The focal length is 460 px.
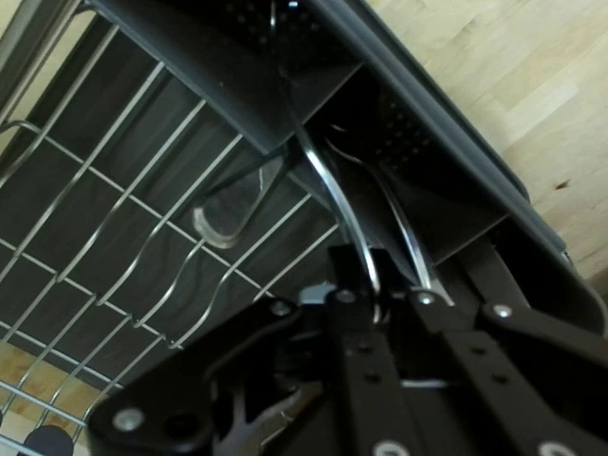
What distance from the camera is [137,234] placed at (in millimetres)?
322

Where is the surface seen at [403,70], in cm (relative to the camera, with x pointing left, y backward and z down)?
(-3.7, -18.1, -6.0)

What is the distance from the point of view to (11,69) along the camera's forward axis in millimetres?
203

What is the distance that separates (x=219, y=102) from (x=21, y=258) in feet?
0.792

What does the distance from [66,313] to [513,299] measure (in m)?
0.316

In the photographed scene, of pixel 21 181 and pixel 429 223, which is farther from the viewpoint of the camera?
pixel 21 181

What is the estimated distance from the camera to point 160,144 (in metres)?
0.297

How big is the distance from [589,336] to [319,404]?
70mm

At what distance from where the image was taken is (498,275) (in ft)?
0.887

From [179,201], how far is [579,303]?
0.241 metres

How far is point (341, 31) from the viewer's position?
163 mm

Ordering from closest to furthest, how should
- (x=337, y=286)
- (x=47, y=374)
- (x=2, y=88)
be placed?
(x=337, y=286) < (x=2, y=88) < (x=47, y=374)

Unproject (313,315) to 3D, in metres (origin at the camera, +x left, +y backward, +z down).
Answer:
(-0.003, -0.128, 0.024)

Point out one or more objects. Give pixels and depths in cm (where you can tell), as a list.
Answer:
- silver utensil (334,185)
- broad-handled utensil (237,208): 31.8 cm
- holder (218,95): 17.5 cm

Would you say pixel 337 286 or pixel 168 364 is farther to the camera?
pixel 337 286

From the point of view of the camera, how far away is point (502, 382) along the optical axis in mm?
91

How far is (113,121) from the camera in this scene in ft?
0.938

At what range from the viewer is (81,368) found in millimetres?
385
